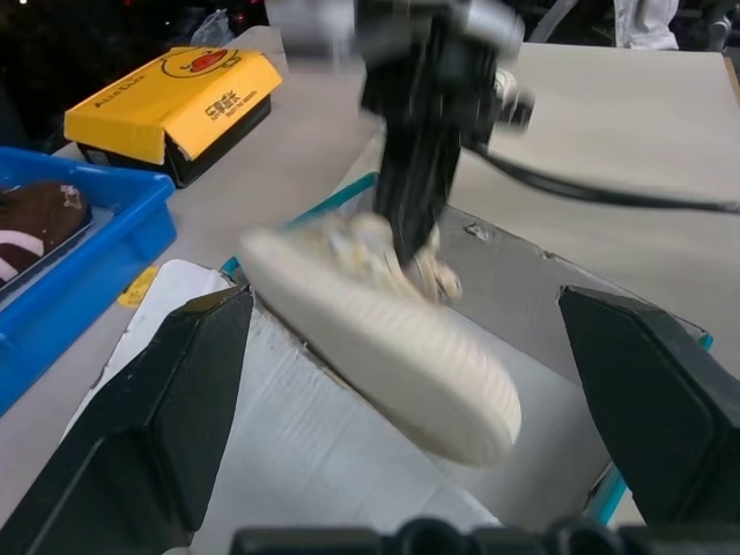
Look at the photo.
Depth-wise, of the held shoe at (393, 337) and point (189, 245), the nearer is the held shoe at (393, 337).
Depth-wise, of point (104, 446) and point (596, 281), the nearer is point (104, 446).
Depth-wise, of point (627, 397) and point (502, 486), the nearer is point (627, 397).
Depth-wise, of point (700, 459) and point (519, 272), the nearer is point (700, 459).
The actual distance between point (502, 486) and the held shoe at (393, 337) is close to 132 millimeters.
